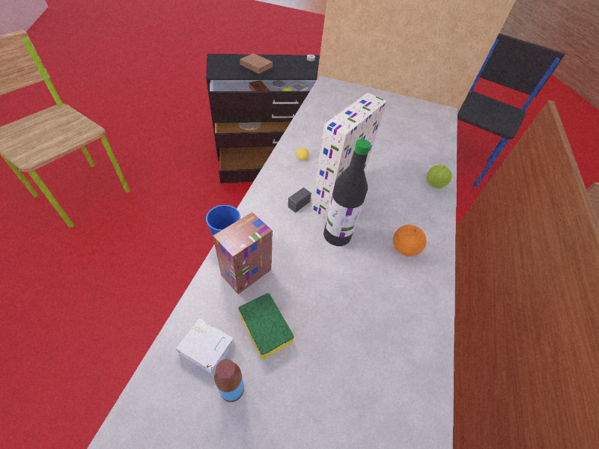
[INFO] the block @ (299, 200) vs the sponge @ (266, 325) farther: the block
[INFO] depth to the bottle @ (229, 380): 0.519 meters
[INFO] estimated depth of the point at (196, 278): 0.759 meters
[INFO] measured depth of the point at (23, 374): 1.400 meters
